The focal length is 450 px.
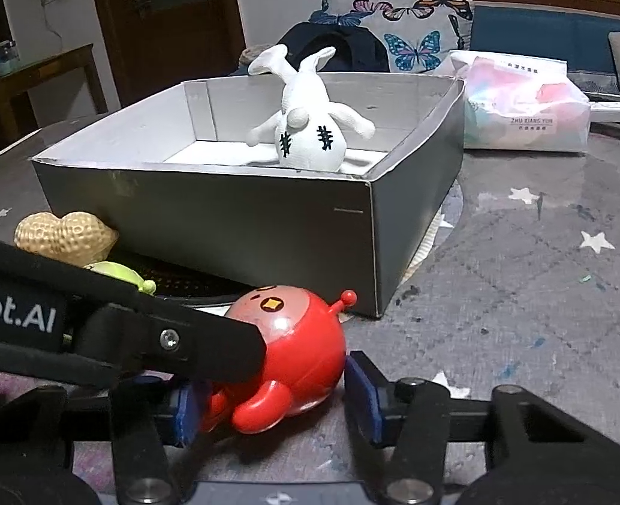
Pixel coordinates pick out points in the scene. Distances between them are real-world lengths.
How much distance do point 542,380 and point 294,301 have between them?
0.112m

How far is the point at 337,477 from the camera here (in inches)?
5.65

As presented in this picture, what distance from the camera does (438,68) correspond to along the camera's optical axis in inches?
14.54

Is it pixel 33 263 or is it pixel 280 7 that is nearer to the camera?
pixel 33 263

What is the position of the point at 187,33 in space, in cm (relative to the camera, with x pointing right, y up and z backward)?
(-67.7, 125.0, -225.4)

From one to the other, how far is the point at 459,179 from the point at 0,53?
2.955 meters

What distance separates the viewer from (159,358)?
95mm

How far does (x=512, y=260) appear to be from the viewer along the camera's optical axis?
0.231m

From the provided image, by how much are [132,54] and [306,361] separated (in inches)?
105.13

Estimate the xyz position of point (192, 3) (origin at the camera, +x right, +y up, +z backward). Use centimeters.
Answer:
(-63.3, 139.4, -215.2)

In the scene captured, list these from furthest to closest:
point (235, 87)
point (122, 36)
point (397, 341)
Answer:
point (122, 36), point (235, 87), point (397, 341)

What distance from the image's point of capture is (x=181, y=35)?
2.272 meters

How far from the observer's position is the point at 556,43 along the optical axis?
149.7 centimetres

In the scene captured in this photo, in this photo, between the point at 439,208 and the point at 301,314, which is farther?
the point at 439,208

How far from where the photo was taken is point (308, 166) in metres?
0.300

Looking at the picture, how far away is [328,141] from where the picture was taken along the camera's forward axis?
0.303m

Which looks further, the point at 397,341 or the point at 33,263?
the point at 397,341

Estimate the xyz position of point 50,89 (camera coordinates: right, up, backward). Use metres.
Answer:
(-1.688, 1.077, -2.426)

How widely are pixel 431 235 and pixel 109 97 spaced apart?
8.701 feet

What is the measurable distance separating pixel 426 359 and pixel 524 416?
0.106m

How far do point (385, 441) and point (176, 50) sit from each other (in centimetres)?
266.1

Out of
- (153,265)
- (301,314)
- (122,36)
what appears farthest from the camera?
(122,36)

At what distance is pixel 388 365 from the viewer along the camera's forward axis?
0.184 m
